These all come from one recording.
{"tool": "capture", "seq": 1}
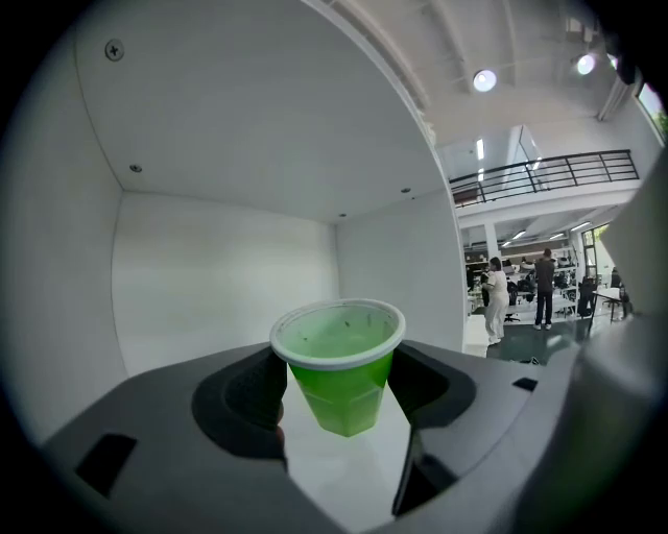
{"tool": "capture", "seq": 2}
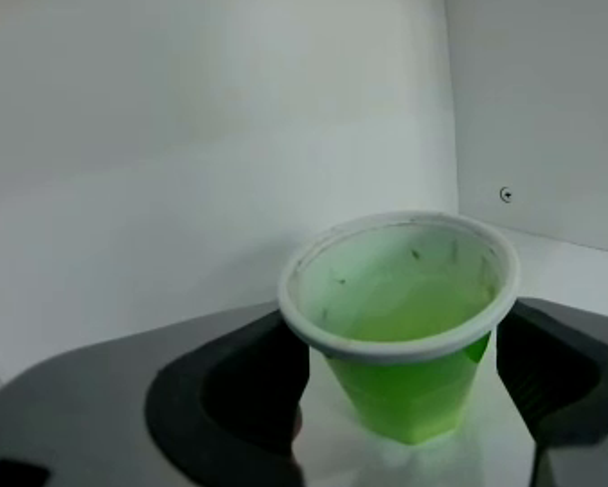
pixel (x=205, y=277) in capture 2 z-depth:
17.1 cm.
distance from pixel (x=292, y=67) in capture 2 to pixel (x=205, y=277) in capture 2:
13.4 cm.
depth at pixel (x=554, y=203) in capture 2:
15.4 cm.
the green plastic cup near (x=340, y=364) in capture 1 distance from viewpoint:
5.4 cm.
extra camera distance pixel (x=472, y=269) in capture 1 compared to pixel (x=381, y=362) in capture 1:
379.4 cm.
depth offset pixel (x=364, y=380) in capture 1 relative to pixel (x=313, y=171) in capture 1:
-10.7 cm.
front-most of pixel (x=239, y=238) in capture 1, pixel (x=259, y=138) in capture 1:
Pixel (x=259, y=138) in capture 1.
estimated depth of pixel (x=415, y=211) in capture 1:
23.5 cm.
